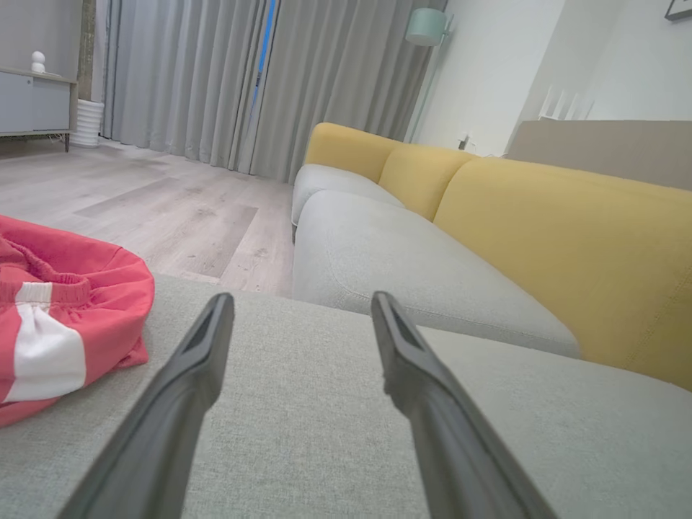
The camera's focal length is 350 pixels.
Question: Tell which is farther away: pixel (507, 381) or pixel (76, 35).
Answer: Pixel (76, 35).

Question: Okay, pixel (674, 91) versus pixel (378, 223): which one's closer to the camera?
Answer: Pixel (378, 223).

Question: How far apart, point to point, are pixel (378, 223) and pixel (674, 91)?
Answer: 124.9 cm.

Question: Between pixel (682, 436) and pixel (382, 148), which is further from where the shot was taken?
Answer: Pixel (382, 148).

